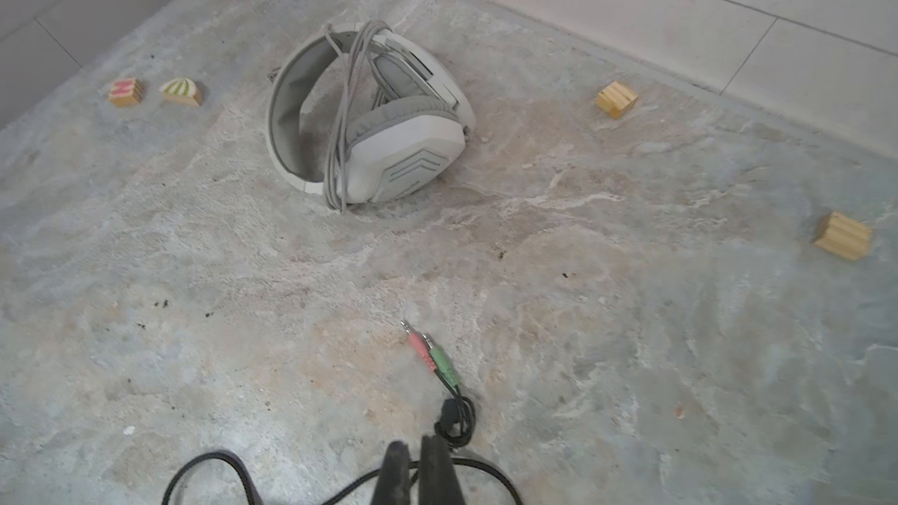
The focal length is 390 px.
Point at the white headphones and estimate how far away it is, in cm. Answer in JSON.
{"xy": [387, 150], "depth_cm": 31.9}
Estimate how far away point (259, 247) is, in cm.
39.6
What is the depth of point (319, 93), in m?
0.479
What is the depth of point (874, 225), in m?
0.357
